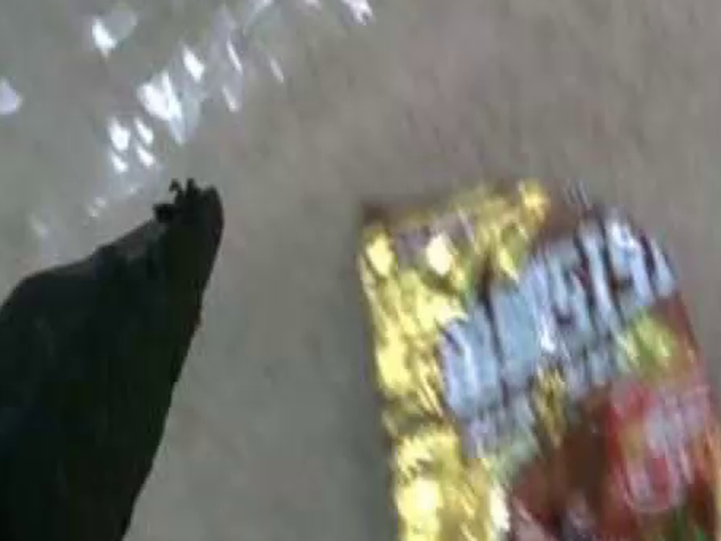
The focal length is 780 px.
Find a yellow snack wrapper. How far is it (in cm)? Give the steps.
Position in the image: (570, 471)
Edges: (394, 499), (720, 435)
Apparent size = sqrt((720 - 394)^2 + (499 - 435)^2) = 332 px
Real size ≈ 6.6 cm
Distance from the camera = focal length * real size / apparent size = 780 * 6.6 / 332 = 15.5 cm
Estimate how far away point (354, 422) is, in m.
0.17
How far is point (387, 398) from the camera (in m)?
0.16
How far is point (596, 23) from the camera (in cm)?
19.8
